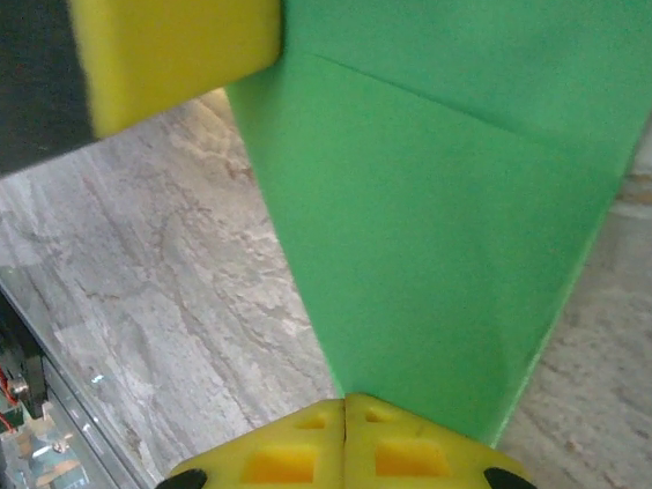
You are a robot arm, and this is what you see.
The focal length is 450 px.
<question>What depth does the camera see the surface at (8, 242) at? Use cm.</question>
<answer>28.8</answer>
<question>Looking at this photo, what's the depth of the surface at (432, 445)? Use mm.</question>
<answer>70</answer>
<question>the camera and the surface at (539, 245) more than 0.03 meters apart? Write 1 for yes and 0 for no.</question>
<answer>1</answer>
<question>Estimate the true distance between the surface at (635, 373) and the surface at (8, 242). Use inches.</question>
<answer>13.1</answer>
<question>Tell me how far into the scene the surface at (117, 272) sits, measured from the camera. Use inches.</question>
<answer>7.1</answer>
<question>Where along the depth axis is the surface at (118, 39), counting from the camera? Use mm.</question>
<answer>66</answer>
